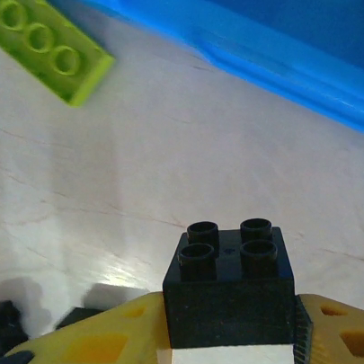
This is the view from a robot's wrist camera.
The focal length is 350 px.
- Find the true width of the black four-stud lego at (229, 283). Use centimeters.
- around 3.1 centimeters
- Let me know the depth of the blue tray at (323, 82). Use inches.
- around 4.5 inches
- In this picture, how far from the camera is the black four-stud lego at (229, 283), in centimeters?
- around 8.3 centimeters
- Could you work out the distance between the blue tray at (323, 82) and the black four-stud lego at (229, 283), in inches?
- around 2.8 inches
